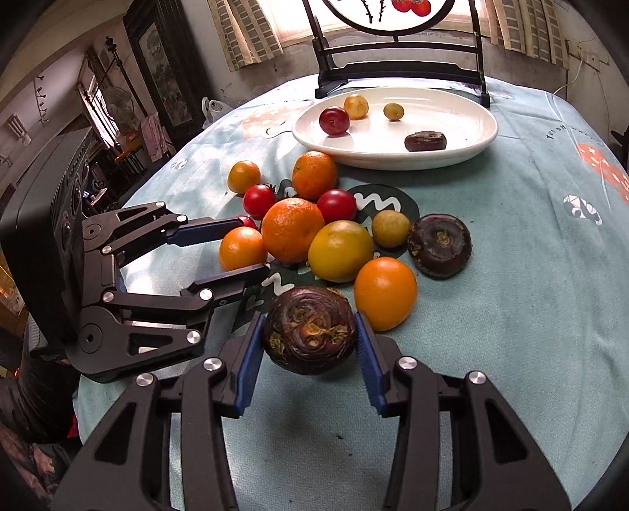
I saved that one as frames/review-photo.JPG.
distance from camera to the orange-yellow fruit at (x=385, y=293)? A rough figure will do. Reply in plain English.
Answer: It's 0.12 m away.
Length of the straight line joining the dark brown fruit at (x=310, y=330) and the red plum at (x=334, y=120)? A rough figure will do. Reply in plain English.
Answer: Around 0.26 m, point to point.
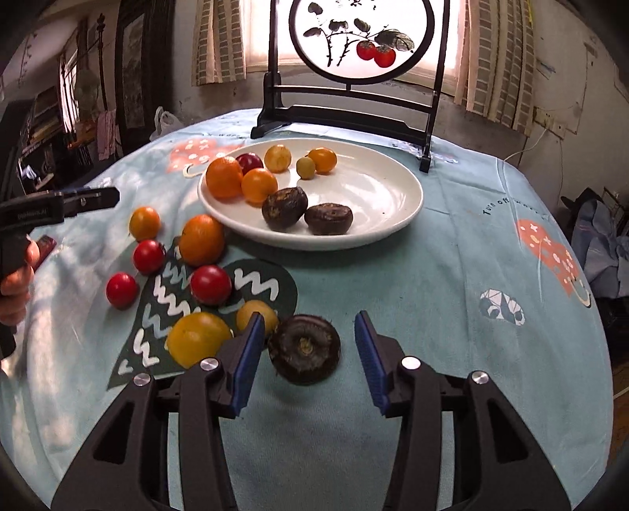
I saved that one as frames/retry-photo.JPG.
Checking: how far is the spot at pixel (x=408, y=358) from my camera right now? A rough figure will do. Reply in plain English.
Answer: Roughly 0.08 m.
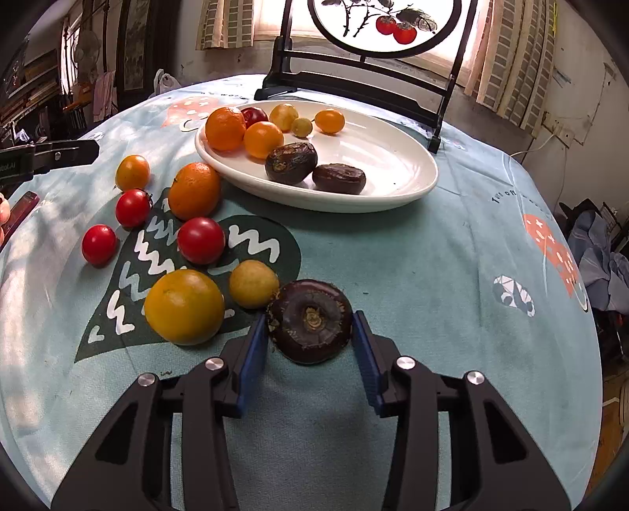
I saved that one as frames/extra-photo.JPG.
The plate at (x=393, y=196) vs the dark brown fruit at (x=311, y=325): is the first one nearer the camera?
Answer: nope
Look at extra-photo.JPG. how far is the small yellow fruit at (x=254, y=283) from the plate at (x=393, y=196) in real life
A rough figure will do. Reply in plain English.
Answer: Roughly 0.11 m in a straight line.
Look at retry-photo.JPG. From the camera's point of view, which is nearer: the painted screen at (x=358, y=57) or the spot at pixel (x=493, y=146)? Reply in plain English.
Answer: the painted screen at (x=358, y=57)
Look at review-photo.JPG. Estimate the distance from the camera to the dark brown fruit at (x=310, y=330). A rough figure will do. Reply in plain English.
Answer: Somewhere near 0.10 m.
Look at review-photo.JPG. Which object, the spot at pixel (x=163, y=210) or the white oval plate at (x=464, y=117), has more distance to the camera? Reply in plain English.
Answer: It would be the white oval plate at (x=464, y=117).
